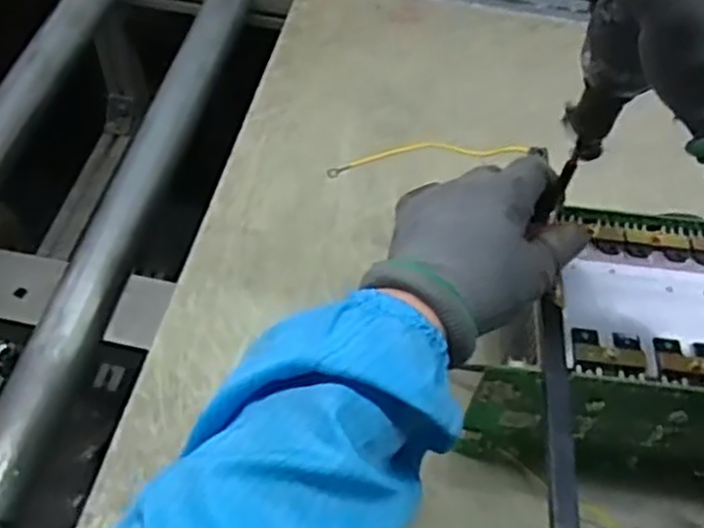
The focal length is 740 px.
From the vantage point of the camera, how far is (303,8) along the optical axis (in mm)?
754

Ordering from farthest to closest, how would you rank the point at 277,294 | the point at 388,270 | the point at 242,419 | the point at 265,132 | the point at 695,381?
the point at 265,132 > the point at 277,294 > the point at 695,381 > the point at 388,270 > the point at 242,419

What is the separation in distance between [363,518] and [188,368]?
25.2cm

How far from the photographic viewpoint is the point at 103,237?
2.017 feet

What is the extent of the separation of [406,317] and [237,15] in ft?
1.78

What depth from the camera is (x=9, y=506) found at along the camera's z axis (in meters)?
0.49

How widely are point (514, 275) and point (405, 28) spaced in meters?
0.43

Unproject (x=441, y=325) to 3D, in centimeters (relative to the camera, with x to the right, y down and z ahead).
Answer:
(4.2, 2.8, 35.1)

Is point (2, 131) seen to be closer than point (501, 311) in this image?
No

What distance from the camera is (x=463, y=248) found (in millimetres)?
374

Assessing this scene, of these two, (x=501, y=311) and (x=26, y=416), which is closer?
(x=501, y=311)

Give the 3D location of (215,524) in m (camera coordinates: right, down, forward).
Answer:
(-0.052, 0.098, 0.287)

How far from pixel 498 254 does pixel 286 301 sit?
0.24 metres

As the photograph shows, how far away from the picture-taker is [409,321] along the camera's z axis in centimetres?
33.7

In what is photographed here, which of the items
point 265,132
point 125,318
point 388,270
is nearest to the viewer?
point 388,270

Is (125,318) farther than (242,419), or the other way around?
(125,318)

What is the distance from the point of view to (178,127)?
67.8 cm

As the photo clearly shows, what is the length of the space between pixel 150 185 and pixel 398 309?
371 mm

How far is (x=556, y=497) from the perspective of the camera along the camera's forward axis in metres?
0.37

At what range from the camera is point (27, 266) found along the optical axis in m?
0.82

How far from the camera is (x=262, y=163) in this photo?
2.073 feet

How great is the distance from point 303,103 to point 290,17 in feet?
0.44

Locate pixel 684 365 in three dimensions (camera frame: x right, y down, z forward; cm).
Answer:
(18.1, 5.5, 41.4)
